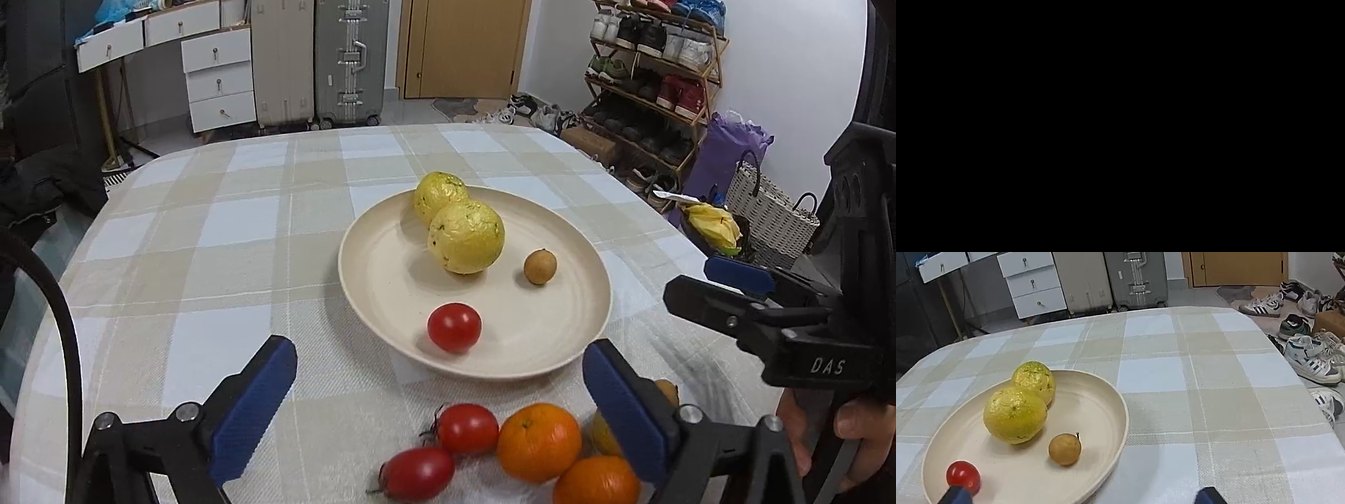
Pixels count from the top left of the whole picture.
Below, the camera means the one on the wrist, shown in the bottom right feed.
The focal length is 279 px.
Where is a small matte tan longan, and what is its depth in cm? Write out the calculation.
Pixel: (1065, 448)
Edge pixels: (1065, 433), (1065, 467)
Size in pixels = 467 − 433 = 34 px
Actual size ≈ 2.7 cm
Distance = focal length × actual size ÷ size in pixels = 279 × 2.7 ÷ 34 = 22.2 cm
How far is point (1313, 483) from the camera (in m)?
0.153
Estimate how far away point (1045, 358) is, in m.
0.401
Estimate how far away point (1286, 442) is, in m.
0.190
